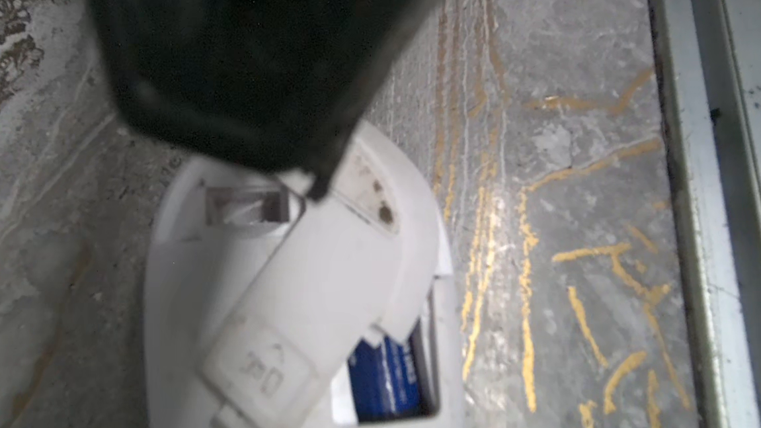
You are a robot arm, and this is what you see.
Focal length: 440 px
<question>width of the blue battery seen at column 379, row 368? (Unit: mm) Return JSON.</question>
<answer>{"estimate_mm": 12}</answer>
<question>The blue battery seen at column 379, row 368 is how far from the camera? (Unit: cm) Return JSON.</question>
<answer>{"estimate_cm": 7.6}</answer>
